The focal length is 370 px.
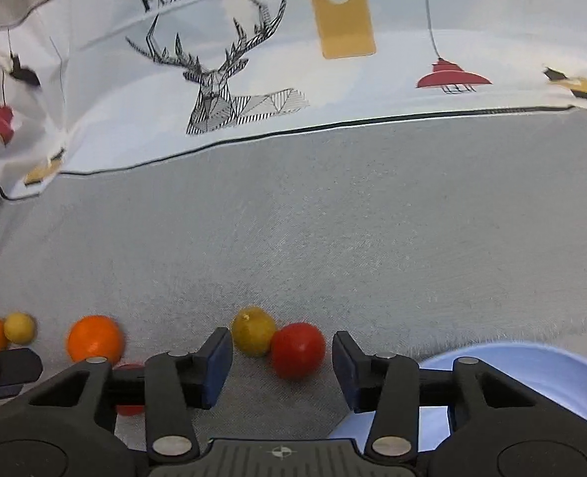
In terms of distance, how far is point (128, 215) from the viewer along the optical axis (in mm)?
304

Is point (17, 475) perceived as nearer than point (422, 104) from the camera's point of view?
Yes

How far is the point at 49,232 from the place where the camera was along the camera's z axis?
30.7 centimetres

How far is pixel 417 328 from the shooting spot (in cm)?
20.5

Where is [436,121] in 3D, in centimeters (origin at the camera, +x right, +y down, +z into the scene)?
(12.8, -10.5, 30.5)

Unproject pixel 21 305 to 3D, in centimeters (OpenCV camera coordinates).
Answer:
(-24.2, 5.8, 26.3)

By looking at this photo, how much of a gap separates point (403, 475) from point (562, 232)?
246 mm

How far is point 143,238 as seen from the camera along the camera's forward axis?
28.6 cm

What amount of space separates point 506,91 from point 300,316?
0.303 m

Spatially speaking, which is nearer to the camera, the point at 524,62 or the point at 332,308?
the point at 332,308

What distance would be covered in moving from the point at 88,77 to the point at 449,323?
0.490 metres

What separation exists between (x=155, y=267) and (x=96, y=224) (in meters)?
0.091

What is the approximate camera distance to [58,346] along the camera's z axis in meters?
0.234

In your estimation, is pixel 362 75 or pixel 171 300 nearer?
pixel 171 300

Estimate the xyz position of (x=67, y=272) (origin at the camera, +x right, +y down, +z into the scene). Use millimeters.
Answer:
(-193, 27, 277)

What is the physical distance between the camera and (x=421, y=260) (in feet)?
0.754

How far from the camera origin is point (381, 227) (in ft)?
0.824

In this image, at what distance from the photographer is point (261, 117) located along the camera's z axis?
0.354 meters

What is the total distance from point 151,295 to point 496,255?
0.239 metres

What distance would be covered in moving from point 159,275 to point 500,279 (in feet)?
0.774

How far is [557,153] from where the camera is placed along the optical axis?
10.10 inches

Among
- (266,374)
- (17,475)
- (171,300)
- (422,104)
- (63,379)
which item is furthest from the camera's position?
(422,104)

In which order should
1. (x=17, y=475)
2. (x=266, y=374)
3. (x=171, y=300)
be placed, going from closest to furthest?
(x=17, y=475) < (x=266, y=374) < (x=171, y=300)
